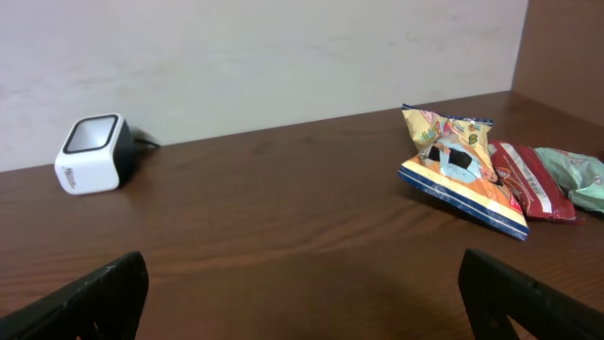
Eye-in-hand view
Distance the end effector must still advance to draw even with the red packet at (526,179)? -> ~9.6 in
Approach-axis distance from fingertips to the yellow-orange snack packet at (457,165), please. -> ~9.2 in
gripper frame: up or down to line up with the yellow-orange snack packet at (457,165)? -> down
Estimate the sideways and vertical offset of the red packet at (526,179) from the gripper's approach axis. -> right: 10.2 in; down: 3.4 in
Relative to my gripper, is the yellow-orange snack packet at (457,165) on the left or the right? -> right
